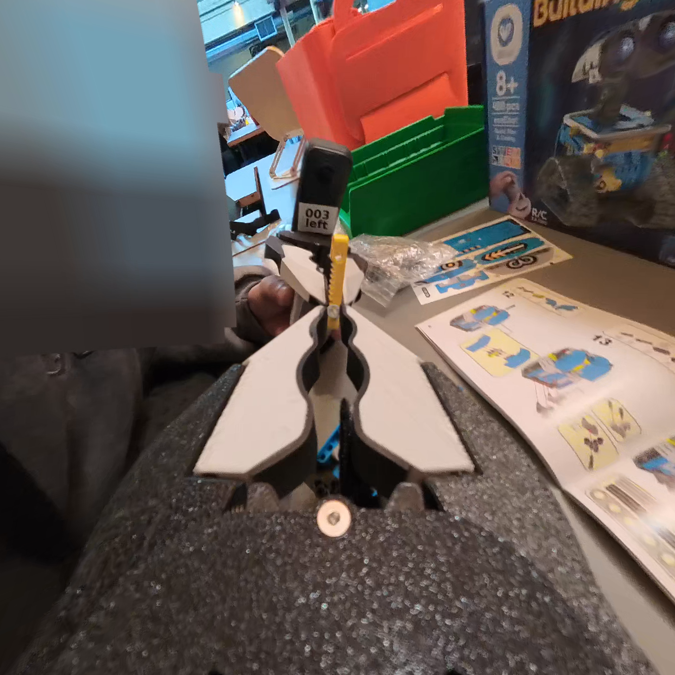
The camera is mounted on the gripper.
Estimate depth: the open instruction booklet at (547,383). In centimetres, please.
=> I'd estimate 20.8 centimetres.
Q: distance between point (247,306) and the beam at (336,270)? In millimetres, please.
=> About 181 millimetres, straight-line.
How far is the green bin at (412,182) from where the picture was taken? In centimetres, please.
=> The camera is 41.1 centimetres from the green bin at (412,182).
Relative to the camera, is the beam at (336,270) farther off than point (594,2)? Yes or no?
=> No.
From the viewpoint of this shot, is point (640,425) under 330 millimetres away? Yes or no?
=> Yes.
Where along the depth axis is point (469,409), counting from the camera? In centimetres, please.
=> Approximately 7.8 centimetres.
